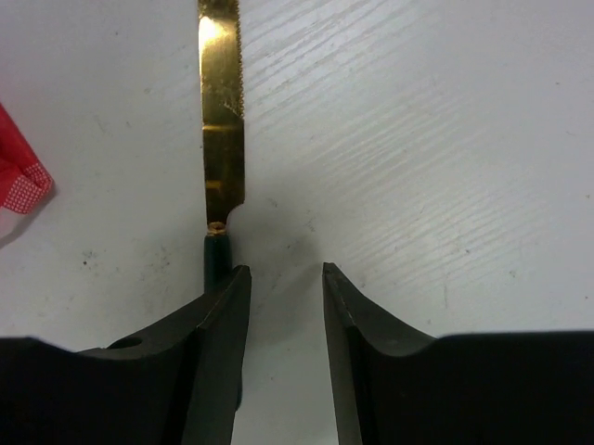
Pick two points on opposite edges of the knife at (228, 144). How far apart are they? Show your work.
Physical size ~ 1.6 cm
Edges: (203, 145), (244, 144)
Size in pixels = sqrt((244 - 203)**2 + (145 - 144)**2) = 41 px
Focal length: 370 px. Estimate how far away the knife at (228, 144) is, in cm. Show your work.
Distance from the camera = focal length * physical size / size in pixels = 370 * 1.6 / 41 = 14.4 cm
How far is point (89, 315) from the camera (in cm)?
15.8
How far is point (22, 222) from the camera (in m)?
0.148
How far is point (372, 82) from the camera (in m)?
0.142
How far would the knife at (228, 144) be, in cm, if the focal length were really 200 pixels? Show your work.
Distance from the camera = focal length * physical size / size in pixels = 200 * 1.6 / 41 = 7.8 cm
